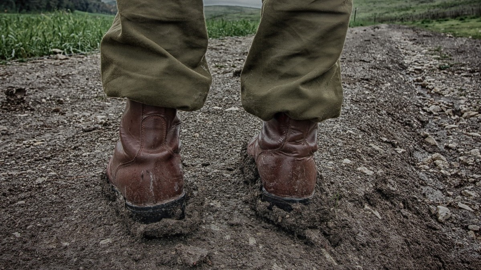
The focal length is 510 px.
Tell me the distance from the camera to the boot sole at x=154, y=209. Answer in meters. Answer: 0.619
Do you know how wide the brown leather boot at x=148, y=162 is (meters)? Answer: 0.088
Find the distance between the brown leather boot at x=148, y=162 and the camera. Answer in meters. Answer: 0.612
